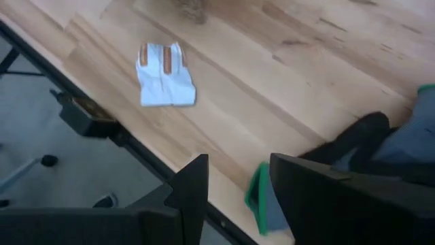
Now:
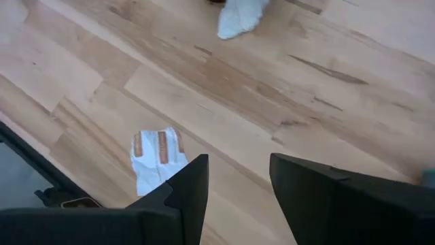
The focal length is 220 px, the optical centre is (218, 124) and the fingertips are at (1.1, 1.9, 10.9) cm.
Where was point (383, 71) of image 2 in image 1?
out of view
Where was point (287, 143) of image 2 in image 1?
[287, 62]
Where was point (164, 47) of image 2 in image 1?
out of view
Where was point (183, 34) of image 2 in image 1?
out of view
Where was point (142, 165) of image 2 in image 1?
[146, 73]
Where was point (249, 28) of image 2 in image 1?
out of view
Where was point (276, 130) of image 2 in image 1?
[277, 49]
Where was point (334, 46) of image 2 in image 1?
out of view
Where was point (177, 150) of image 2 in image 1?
[180, 64]
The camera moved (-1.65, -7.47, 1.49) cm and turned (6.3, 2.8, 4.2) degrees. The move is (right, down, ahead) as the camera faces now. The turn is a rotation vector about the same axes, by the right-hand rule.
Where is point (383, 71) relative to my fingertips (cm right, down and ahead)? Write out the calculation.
In image 1: out of view, so can't triangulate
Depth ≈ 26.4 cm
Right of the camera ≈ 20.0 cm
Down from the camera ≈ -6.4 cm
From the fingertips = (right, down, depth) - fingertips = (20.0, -6.4, 26.4) - (1.1, 1.9, 10.9) = (18.9, -8.3, 15.5) cm
Would closing now pinch that exact spot? no
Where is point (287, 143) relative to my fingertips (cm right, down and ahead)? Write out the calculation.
In image 1: (287, 62)
Lens distortion: small
With the camera's turn undone = (287, 62) rotated by (-6.3, -2.8, -4.2) degrees = (270, 84)
Disparity in y = 84 - 143 = -59 px
Pixels from centre = 84 - 124 = -40 px
Depth = (focal length · move down - pixels from centre · move ahead) / disparity = (220 · (-7.47) - (-40) · 1.49) / (-59) = (-1643.4 - (-59.6)) / (-59) = -1583.8 / (-59) = 26.8 cm
Right of the camera = (x - centre x) · depth / focal length = (287 - 218) · 26.8 / 220 = 8.4 cm
Down from the camera = (y - centre y) · depth / focal length = (143 - 124) · 26.8 / 220 = 2.3 cm
From the fingertips = (right, down, depth) - fingertips = (8.4, 2.3, 26.8) - (1.1, 1.9, 10.9) = (7.3, 0.4, 15.9) cm
Would closing now pinch that exact spot? no
